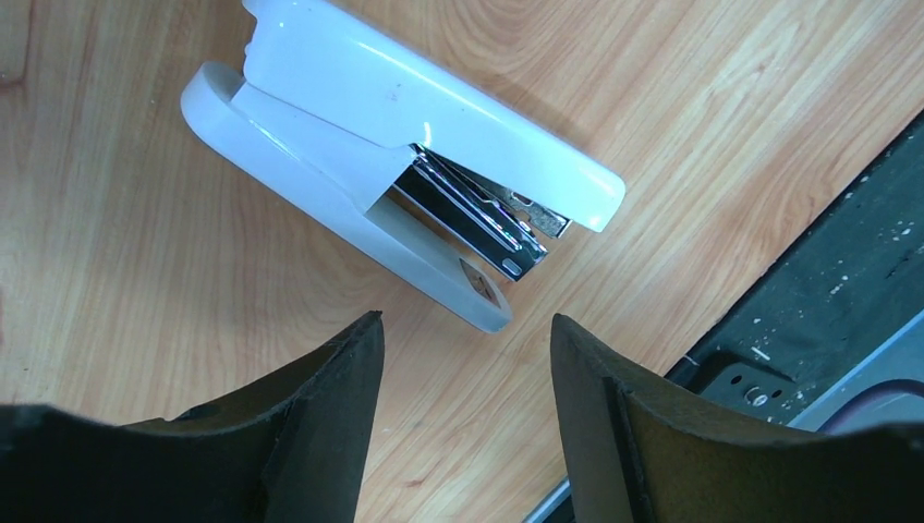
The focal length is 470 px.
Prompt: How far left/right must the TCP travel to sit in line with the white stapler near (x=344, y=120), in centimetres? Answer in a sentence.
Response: The arm's lateral step to align the jaws with the white stapler is 2.5 cm to the left.

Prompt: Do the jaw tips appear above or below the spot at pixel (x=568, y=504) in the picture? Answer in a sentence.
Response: In the picture, the jaw tips are above the spot at pixel (x=568, y=504).

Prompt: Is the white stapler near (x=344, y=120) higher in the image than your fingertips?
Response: Yes.

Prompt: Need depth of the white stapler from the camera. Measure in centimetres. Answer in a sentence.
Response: The white stapler appears at a camera distance of 9.8 cm.

